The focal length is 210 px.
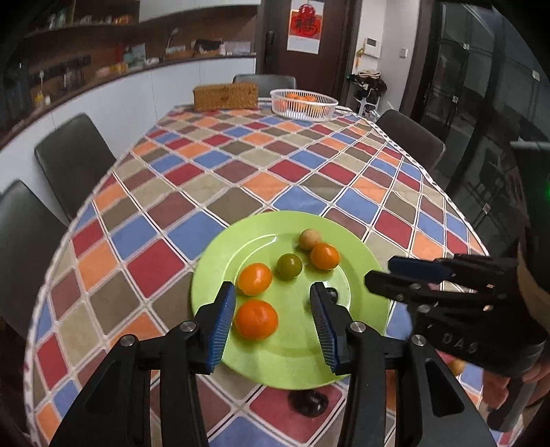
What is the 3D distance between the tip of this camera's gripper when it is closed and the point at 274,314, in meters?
0.07

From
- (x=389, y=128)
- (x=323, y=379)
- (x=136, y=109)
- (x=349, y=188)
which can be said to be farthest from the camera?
(x=136, y=109)

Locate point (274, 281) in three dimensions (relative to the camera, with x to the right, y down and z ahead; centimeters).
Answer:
(0.2, 5.4, 23.6)

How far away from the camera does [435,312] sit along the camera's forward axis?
0.278 ft

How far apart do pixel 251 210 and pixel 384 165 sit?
0.40 meters

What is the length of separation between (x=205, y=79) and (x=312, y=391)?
1.96 metres

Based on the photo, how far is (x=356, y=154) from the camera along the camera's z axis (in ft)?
1.65

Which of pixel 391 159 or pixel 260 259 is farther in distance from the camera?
pixel 391 159

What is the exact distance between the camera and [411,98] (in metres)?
1.23

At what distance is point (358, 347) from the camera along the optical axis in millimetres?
65

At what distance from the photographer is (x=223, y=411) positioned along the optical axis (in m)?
0.14

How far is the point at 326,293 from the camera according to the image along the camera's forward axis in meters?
0.11

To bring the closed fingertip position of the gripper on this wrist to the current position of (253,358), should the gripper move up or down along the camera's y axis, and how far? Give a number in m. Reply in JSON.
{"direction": "down", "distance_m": 0.078}

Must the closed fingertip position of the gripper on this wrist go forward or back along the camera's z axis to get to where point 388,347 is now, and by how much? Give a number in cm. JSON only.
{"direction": "back", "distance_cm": 6.5}

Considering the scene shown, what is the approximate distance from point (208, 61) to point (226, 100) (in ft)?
3.61

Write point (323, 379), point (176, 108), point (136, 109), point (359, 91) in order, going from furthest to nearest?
point (359, 91), point (136, 109), point (176, 108), point (323, 379)

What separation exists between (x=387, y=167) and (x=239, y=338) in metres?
0.52

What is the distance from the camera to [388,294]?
0.416 ft

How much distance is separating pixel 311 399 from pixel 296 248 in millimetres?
178

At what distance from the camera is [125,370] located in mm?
45

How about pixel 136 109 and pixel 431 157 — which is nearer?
pixel 431 157

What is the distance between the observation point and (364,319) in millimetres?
199

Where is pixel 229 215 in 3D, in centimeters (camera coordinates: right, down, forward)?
(-6.5, -2.8, 31.1)

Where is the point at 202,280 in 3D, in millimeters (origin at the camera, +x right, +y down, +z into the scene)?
(-74, 49, 214)

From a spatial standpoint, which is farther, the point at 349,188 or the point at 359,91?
the point at 359,91

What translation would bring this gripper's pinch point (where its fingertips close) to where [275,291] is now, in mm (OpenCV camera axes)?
(3, 29, 97)

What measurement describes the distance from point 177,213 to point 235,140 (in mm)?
286
